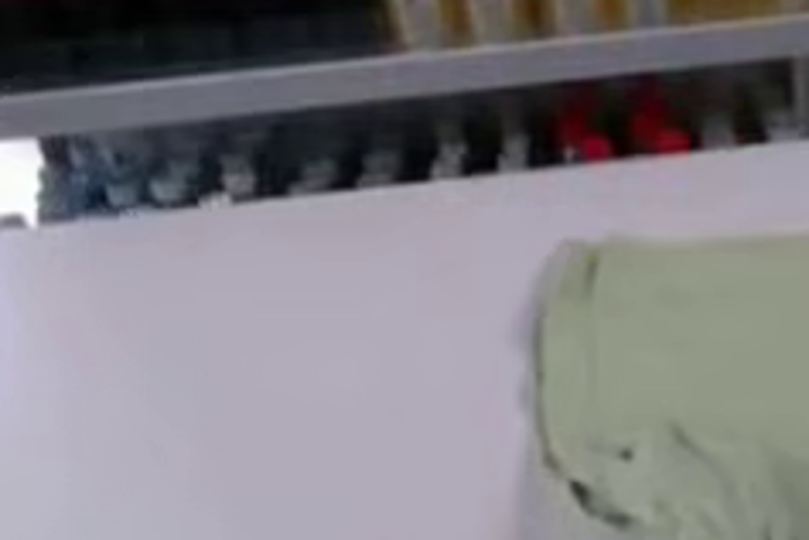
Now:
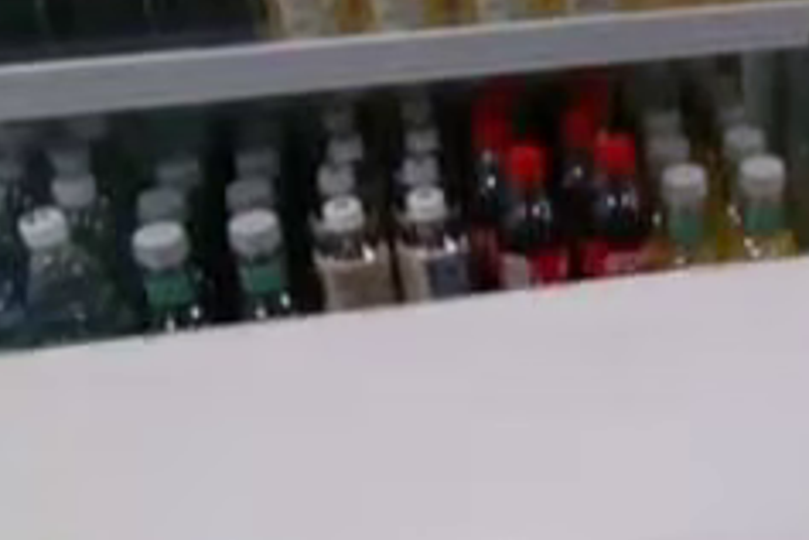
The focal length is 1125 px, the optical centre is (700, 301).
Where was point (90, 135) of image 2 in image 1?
[253, 141]
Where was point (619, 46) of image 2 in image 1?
[672, 54]
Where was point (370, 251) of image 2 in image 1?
hidden
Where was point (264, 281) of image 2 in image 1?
hidden
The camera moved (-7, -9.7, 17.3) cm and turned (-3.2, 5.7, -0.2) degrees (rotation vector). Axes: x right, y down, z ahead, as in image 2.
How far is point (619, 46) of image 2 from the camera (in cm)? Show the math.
In image 1: (672, 54)
Lens distortion: small
Corrected for the turn = (672, 54) rotated by (3.2, -5.7, 0.2) degrees = (559, -15)
Shift in y = -15 - 46 = -61 px
Pixels from centre = -15 - 301 = -316 px
Depth = (focal length × move down - pixels from centre × move ahead) / shift = (1125 × (-9.7) - (-316) × 17.3) / (-61) = (-10912.5 - (-5466.8)) / (-61) = -5445.7 / (-61) = 89.3 cm
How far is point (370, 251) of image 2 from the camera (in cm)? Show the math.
In image 1: hidden, so can't triangulate
Depth by eye ≈ 94.3 cm
